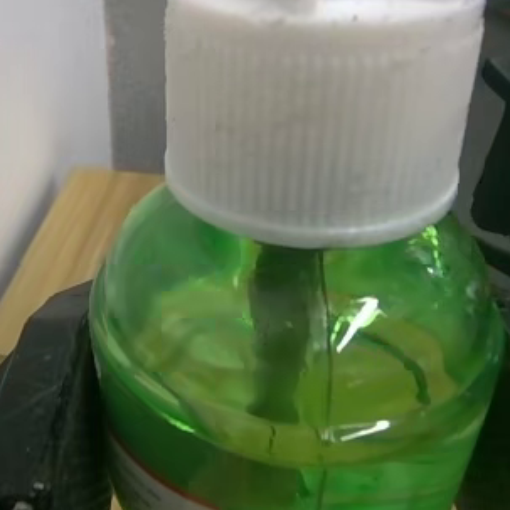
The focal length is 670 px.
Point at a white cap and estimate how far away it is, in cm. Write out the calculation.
Location: (325, 9)
Endpoints: (167, 40), (480, 40)
Apparent size = 480 - 167 = 313 px
True size: about 2.6 cm
Distance = focal length * true size / apparent size = 670 * 2.6 / 313 = 5.6 cm
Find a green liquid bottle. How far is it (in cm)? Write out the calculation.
Location: (233, 465)
Endpoints: (102, 382), (481, 420)
Apparent size = sqrt((481 - 102)^2 + (420 - 382)^2) = 381 px
True size: about 3.8 cm
Distance = focal length * true size / apparent size = 670 * 3.8 / 381 = 6.7 cm
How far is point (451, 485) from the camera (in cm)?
6.9
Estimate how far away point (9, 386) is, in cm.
6.6
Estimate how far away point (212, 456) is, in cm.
6.2
